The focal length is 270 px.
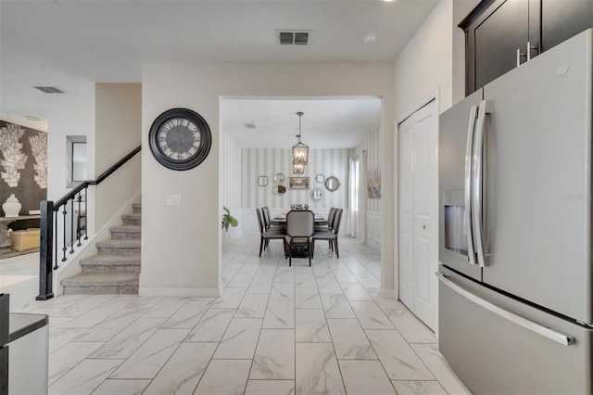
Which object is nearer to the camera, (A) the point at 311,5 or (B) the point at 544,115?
(B) the point at 544,115

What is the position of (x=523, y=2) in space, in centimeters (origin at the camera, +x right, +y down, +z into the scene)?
(119, -103, 144)

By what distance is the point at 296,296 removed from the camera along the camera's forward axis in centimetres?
329

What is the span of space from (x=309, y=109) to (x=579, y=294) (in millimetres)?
4558

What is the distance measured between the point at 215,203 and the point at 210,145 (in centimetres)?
71

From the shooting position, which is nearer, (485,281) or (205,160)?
(485,281)

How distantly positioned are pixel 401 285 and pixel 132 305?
3011mm

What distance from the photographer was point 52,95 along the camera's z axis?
4.39 metres

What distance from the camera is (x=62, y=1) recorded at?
228cm

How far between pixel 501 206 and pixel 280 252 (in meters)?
5.01

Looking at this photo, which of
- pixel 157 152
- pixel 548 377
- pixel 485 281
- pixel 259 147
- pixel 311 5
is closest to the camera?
pixel 548 377

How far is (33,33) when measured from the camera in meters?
2.70

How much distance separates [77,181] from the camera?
4949 millimetres

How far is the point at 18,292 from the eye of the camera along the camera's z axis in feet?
11.1

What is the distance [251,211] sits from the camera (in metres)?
8.74

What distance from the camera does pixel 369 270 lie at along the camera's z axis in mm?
4527

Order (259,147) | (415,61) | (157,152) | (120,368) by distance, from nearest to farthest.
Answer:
(120,368)
(415,61)
(157,152)
(259,147)

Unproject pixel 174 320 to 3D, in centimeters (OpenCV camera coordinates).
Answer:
(-118, 119, 265)

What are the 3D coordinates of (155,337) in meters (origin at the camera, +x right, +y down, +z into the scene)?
(-1.19, 1.18, 2.32)

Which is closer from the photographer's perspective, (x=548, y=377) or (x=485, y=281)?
(x=548, y=377)

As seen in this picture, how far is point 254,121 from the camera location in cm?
584

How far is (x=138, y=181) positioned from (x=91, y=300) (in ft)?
7.01

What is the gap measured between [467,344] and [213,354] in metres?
1.71
